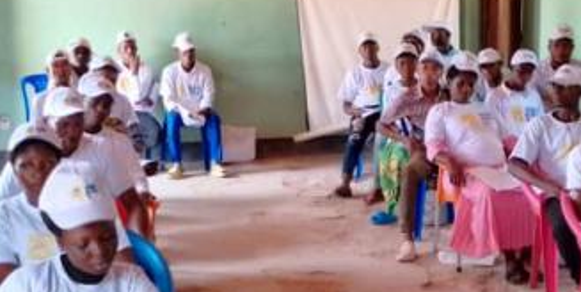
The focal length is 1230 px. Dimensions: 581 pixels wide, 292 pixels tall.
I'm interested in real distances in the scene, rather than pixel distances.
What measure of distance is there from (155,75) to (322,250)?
4176 mm

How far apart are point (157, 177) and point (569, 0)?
3.75 meters

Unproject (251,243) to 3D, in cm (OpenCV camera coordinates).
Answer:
(-25, 62, 790)

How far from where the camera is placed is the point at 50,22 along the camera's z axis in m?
11.2

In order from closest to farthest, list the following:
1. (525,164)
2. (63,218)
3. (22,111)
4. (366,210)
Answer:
1. (63,218)
2. (525,164)
3. (366,210)
4. (22,111)

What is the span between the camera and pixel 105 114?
20.9 feet

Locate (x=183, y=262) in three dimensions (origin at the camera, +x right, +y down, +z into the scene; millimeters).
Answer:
(-638, 697, 7380)

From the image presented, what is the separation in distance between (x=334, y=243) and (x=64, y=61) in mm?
2664

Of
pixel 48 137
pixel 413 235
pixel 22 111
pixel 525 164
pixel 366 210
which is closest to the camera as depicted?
pixel 48 137

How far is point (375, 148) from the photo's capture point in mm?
8898

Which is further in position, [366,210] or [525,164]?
[366,210]

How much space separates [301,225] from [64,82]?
2.00 metres

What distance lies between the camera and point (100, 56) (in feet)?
36.6

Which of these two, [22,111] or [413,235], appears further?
[22,111]

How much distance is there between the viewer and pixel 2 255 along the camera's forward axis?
14.8 ft

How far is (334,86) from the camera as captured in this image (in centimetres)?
1140

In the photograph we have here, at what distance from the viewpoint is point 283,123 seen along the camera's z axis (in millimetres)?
11771

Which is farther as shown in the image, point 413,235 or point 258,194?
point 258,194

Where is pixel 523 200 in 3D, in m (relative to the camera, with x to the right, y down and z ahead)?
(1.24, 0.29, 6.51)

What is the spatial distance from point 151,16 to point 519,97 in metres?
4.38

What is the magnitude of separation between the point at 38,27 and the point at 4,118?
0.87 m

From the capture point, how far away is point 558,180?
614 centimetres

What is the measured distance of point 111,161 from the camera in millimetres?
5561
